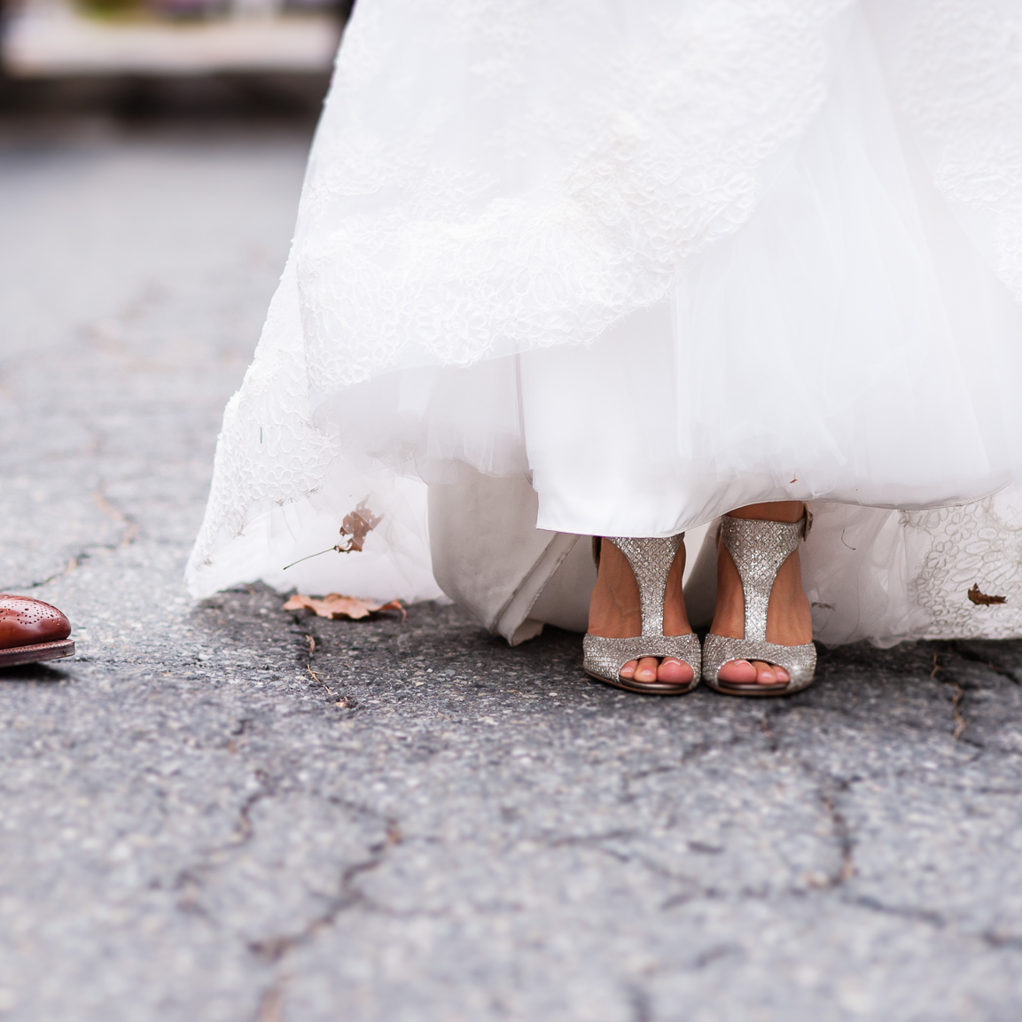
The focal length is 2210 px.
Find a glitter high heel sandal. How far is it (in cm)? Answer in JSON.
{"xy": [754, 591], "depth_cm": 162.0}
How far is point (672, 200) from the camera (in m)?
1.470
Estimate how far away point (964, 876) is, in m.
1.342
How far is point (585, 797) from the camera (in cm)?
143.1
